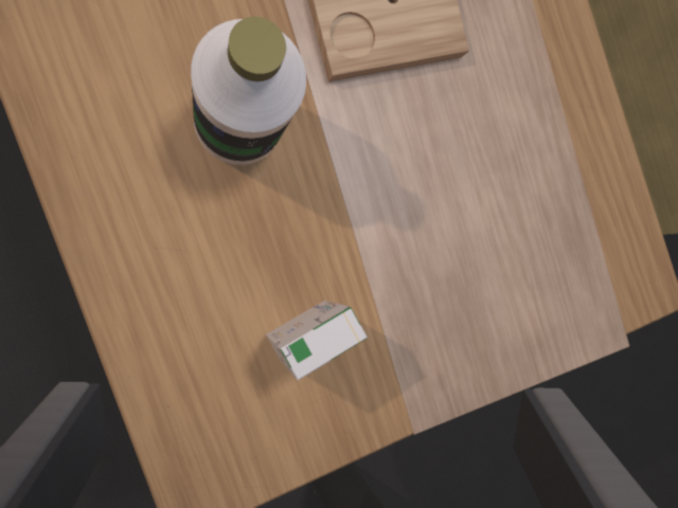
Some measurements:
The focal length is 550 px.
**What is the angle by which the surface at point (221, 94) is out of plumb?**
35 deg

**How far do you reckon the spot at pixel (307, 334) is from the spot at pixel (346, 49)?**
9 inches

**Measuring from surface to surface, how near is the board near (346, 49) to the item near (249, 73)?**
2 inches

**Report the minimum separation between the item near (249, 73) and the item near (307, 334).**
5 inches

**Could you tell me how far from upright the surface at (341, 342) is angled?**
90 deg

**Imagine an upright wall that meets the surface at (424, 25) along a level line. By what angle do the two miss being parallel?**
90 deg

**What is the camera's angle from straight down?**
14 deg

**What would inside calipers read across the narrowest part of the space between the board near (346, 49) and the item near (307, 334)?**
7 inches

